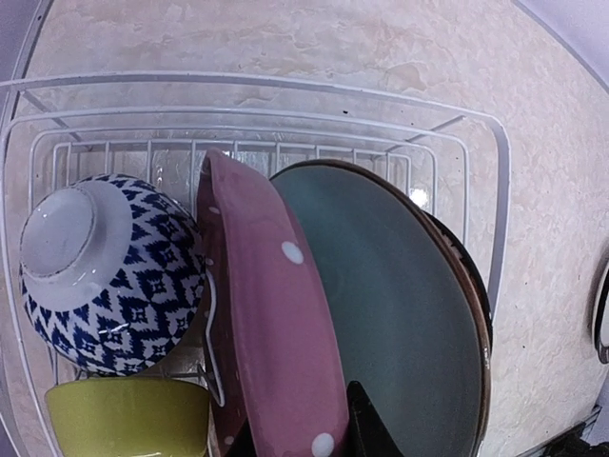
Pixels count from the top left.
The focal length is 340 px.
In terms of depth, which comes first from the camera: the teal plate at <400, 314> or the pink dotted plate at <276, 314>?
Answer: The pink dotted plate.
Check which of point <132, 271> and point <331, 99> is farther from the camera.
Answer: Point <331, 99>.
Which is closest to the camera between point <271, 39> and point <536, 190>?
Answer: Point <271, 39>.
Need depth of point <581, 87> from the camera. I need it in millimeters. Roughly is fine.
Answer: 385 millimeters.
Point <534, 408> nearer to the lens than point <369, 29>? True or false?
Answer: False.
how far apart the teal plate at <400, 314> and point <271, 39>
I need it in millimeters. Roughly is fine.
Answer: 241 millimeters.
